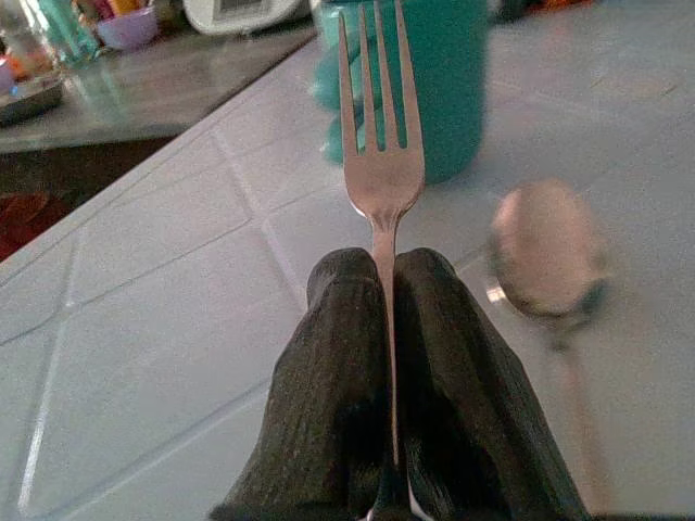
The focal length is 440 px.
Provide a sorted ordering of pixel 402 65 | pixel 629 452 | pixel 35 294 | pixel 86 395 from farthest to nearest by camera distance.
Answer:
pixel 35 294 > pixel 86 395 > pixel 402 65 > pixel 629 452

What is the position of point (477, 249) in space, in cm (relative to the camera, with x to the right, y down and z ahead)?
(5.6, -0.2, 18.8)

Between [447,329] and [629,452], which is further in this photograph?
[629,452]

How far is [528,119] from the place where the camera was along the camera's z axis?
0.296 meters

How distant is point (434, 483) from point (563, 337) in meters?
0.097

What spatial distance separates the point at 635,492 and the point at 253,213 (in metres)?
0.220

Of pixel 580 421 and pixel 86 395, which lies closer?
pixel 580 421

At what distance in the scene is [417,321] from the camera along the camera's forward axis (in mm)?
71

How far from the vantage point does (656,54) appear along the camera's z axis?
35.5cm

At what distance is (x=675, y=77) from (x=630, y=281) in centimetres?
24.1

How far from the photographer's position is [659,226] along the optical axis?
179 mm

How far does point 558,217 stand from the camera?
16.5 centimetres

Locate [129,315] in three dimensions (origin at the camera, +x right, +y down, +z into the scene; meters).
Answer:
(-0.102, 0.029, 0.205)

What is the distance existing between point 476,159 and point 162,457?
0.717 feet

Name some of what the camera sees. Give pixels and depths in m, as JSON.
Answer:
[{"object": "spoon", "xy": [547, 251], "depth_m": 0.158}]

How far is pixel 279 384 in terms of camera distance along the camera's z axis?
6.4 centimetres

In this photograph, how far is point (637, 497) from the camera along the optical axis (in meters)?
0.104

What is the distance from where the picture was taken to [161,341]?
0.605 feet
